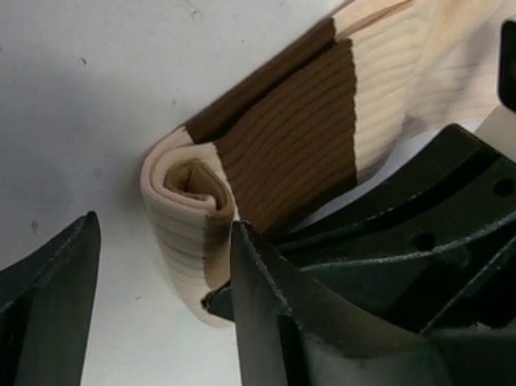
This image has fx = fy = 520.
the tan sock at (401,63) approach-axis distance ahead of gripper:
3.3 inches
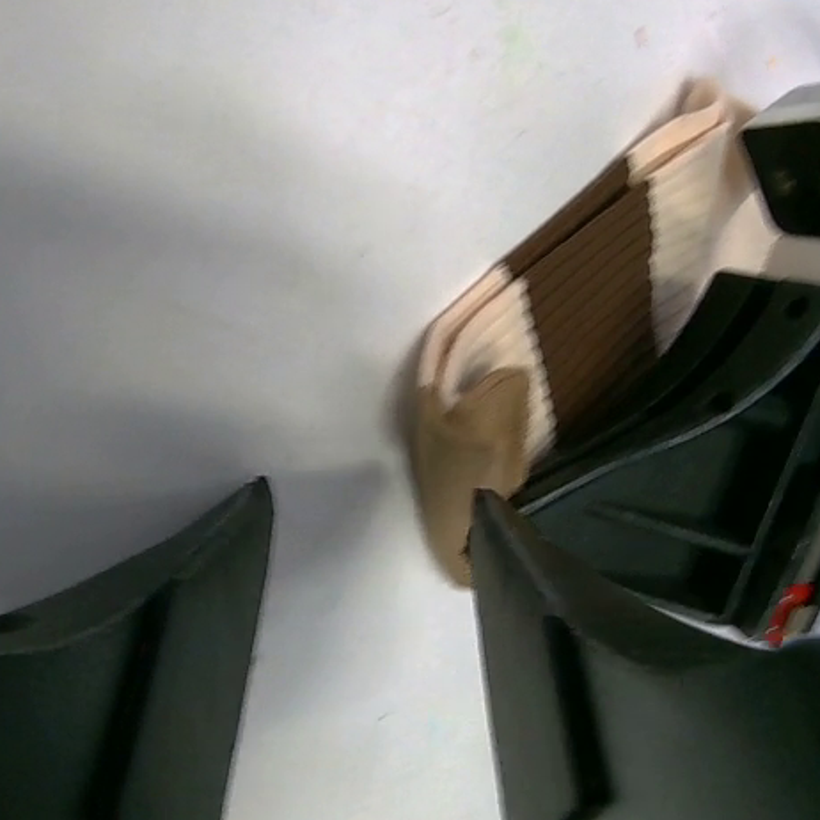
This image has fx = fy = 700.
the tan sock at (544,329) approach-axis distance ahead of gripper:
2.8 inches
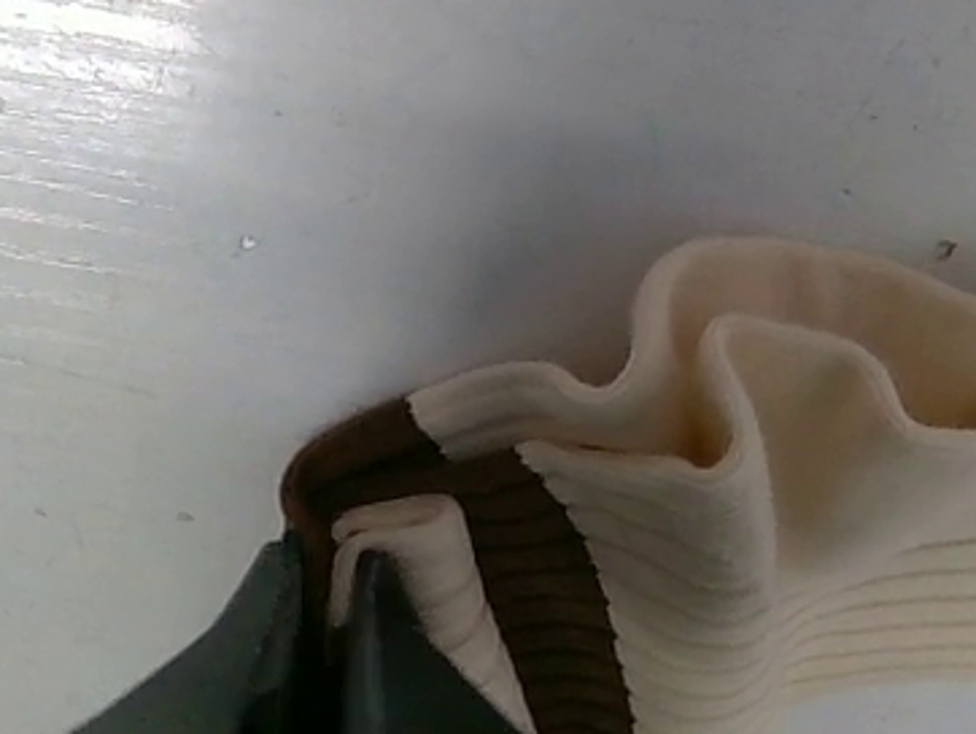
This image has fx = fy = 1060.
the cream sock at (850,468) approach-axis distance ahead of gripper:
0.2 inches
